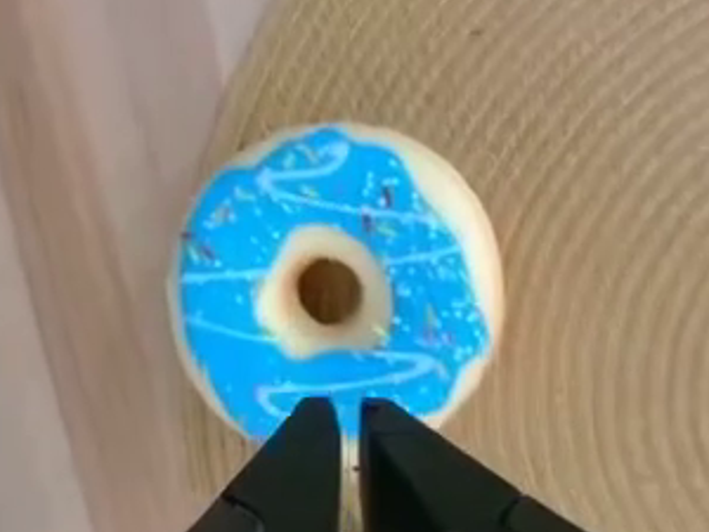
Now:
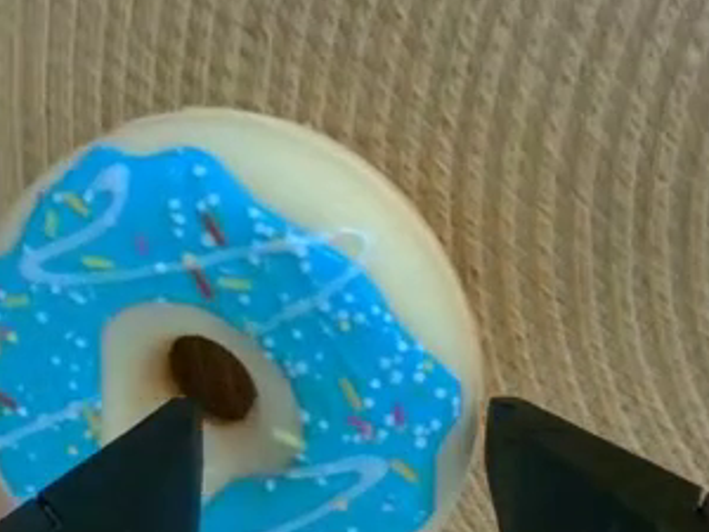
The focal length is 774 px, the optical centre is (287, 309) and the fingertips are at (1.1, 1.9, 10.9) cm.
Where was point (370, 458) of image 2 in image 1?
[426, 356]
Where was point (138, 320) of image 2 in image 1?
[315, 234]
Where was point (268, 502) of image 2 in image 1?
[351, 365]
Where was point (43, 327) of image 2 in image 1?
[256, 218]
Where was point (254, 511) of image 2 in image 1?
[340, 369]
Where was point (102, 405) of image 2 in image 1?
[268, 278]
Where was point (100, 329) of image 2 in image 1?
[290, 231]
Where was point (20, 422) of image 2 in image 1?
[212, 269]
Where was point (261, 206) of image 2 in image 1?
[420, 194]
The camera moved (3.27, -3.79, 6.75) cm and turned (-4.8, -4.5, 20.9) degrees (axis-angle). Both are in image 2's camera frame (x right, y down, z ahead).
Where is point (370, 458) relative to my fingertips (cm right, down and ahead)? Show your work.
Same point in image 1: (426, 356)
Lens distortion: small
Corrected for the turn = (426, 356) rotated by (4.8, 4.5, -20.9) degrees = (485, 228)
Shift in y = 228 - 458 = -230 px
Pixels from centre = 228 - 309 = -81 px
Depth = (focal length × move down - pixels from centre × move ahead) / shift = (774 × (-3.79) - (-81) × 6.75) / (-230) = (-2933.46 - (-546.75)) / (-230) = -2386.71 / (-230) = 10.4 cm
Right of the camera = (x - centre x) × depth / focal length = (370 - 287) × 10.4 / 774 = 1.1 cm
Down from the camera = (y - centre y) × depth / focal length = (458 - 309) × 10.4 / 774 = 2.0 cm
Offset = (right, down, depth) - fingertips = (1.1, 2.0, 10.4) - (1.1, 1.9, 10.9) = (0.0, 0.1, -0.5) cm
Would closing now pinch that exact spot? yes
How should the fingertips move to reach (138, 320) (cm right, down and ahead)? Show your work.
Same point in image 1: (315, 234)
Lens distortion: small
Corrected for the turn = (315, 234) rotated by (4.8, 4.5, -20.9) degrees = (335, 153)
Shift in x = 335 - 138 = 197 px
Pixels from centre = 335 - 287 = 48 px
Depth = (focal length × move right - pixels from centre × move ahead) / shift = (774 × 3.27 - 48 × 6.75) / 197 = (2530.98 - 324) / 197 = 2206.98 / 197 = 11.2 cm
Right of the camera = (x - centre x) × depth / focal length = (138 - 287) × 11.2 / 774 = -2.2 cm
Down from the camera = (y - centre y) × depth / focal length = (320 - 309) × 11.2 / 774 = 0.2 cm
Offset = (right, down, depth) - fingertips = (-2.2, 0.2, 11.2) - (1.1, 1.9, 10.9) = (-3.3, -1.7, 0.3) cm
Would closing now pinch that exact spot? maybe
